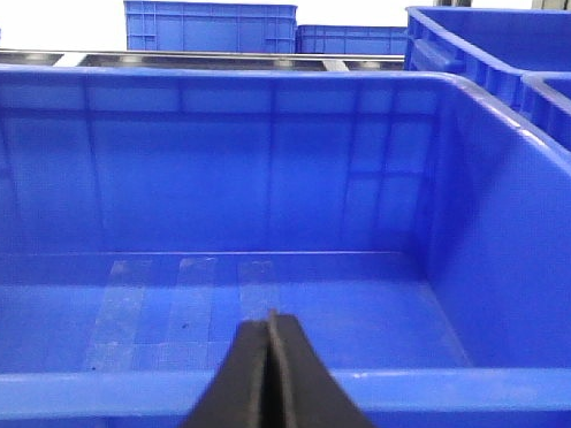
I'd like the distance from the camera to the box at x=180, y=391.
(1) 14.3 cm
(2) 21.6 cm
1
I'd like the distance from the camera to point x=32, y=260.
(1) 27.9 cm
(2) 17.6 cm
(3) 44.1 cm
3
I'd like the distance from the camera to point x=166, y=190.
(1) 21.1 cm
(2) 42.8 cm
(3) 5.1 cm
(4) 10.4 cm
2
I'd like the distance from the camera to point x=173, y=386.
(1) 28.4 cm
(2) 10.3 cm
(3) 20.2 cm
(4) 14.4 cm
4
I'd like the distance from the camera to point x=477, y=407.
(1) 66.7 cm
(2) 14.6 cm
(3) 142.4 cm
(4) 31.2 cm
2
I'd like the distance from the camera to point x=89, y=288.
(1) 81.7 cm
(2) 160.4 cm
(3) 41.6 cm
3
